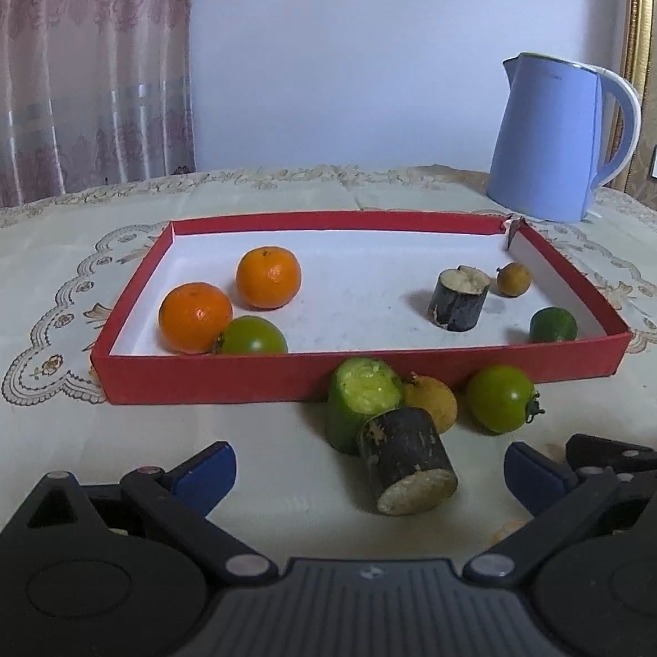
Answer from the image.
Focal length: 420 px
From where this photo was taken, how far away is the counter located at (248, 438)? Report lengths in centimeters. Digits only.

18.8

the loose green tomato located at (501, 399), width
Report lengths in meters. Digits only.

0.034

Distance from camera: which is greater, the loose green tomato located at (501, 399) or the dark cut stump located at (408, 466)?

loose green tomato

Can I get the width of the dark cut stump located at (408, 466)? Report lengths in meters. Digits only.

0.031

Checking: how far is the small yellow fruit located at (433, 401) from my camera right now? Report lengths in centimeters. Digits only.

18.9

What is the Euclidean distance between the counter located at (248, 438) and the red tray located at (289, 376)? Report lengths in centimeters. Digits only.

3.6

